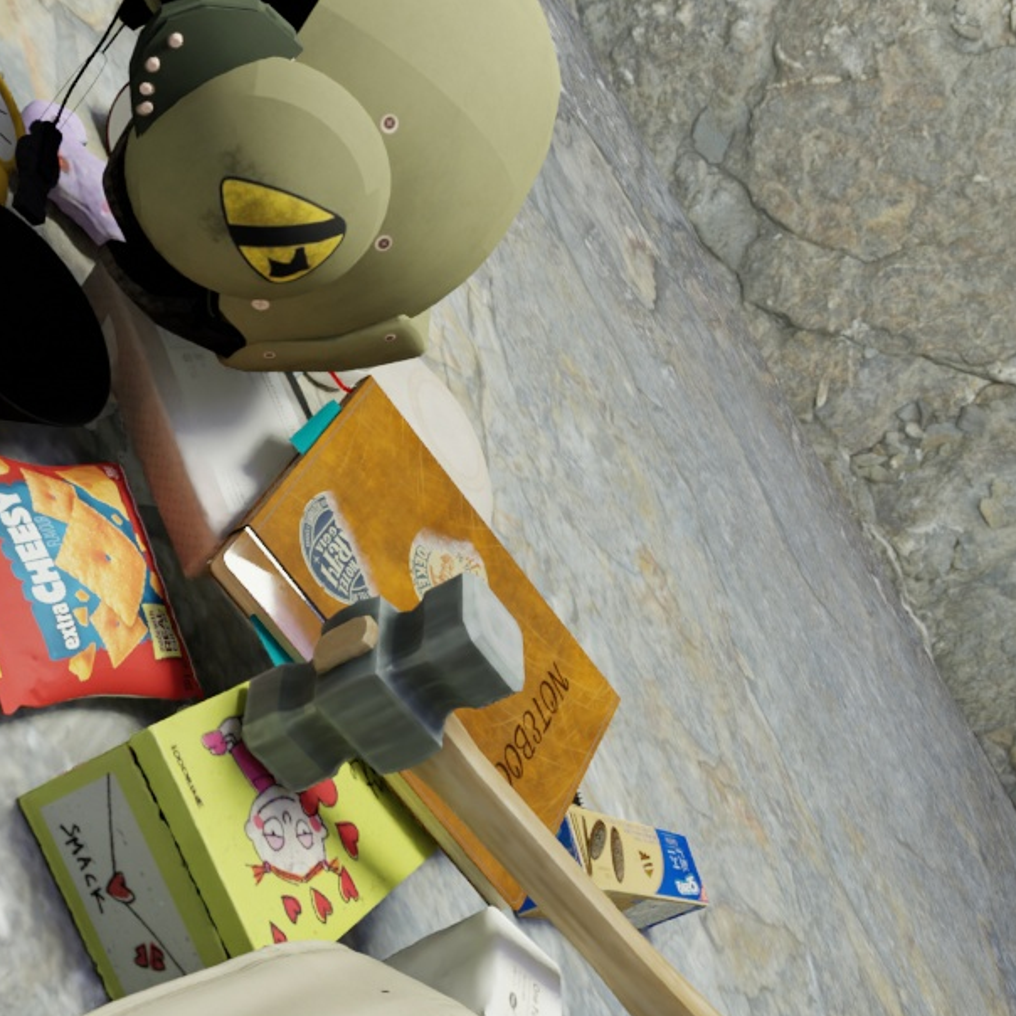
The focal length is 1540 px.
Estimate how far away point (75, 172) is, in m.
0.88
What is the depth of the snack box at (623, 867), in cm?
104.8
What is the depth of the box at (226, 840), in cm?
71.8
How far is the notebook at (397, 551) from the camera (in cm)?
77.5
